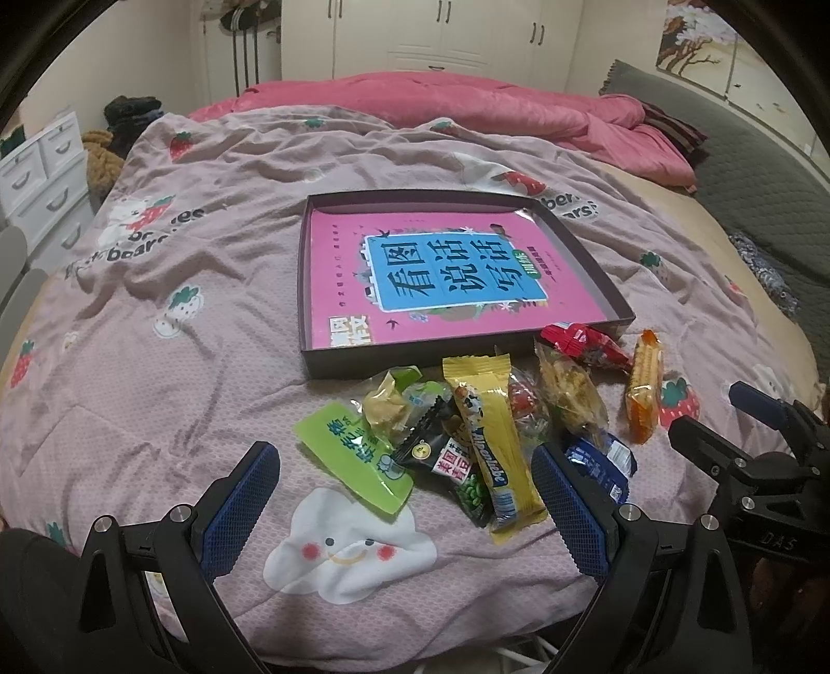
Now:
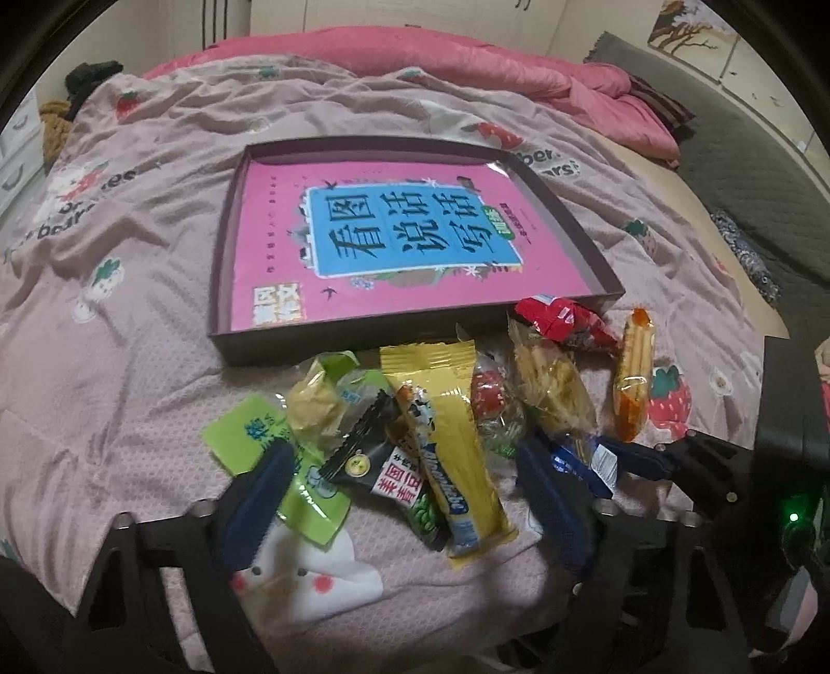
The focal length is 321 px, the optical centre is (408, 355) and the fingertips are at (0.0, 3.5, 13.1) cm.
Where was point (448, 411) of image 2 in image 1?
[493, 403]
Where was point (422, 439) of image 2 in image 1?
[473, 425]
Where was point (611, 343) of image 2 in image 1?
[623, 360]
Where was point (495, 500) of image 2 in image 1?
[529, 476]
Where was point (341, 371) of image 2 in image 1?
[406, 383]
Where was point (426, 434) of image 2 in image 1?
[476, 420]
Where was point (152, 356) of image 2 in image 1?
[243, 368]
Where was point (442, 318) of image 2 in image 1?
[483, 342]
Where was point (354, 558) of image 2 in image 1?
[414, 529]
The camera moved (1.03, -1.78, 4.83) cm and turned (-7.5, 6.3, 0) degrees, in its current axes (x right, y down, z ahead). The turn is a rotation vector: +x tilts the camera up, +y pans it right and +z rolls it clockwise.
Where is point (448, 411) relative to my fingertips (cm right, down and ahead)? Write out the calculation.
Same point in image 1: (493, 403)
Lens distortion: small
Without the rotation = (493, 403) rotated by (7.5, -6.3, 0) degrees = (455, 360)
Shift in y = 360 - 411 = -51 px
Pixels from centre = 360 - 355 = 5 px
Depth = (focal length · move down - pixels from centre · move ahead) / shift = (321 · (-1.78) - 5 · 4.83) / (-51) = (-571.38 - 24.15) / (-51) = -595.53 / (-51) = 11.7 cm
Right of the camera = (x - centre x) · depth / focal length = (448 - 408) · 11.7 / 321 = 1.5 cm
Down from the camera = (y - centre y) · depth / focal length = (411 - 355) · 11.7 / 321 = 2.0 cm
From the fingertips = (right, down, depth) - fingertips = (1.5, 2.0, 11.7) - (0.0, 3.5, 13.1) = (1.5, -1.5, -1.4) cm
Between the fingers? maybe
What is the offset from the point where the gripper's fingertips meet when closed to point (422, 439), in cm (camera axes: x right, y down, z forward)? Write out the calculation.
Same point in image 1: (473, 425)
Lens distortion: small
Without the rotation = (473, 425) rotated by (7.5, -6.3, 0) degrees = (436, 381)
Shift in y = 381 - 439 = -58 px
Pixels from centre = 381 - 355 = 26 px
Depth = (focal length · move down - pixels from centre · move ahead) / shift = (321 · (-1.78) - 26 · 4.83) / (-58) = (-571.38 - 125.58) / (-58) = -696.96 / (-58) = 12.0 cm
Right of the camera = (x - centre x) · depth / focal length = (422 - 408) · 12.0 / 321 = 0.5 cm
Down from the camera = (y - centre y) · depth / focal length = (439 - 355) · 12.0 / 321 = 3.1 cm
From the fingertips = (right, down, depth) - fingertips = (0.5, 3.1, 12.0) - (0.0, 3.5, 13.1) = (0.5, -0.4, -1.1) cm
Between the fingers? yes
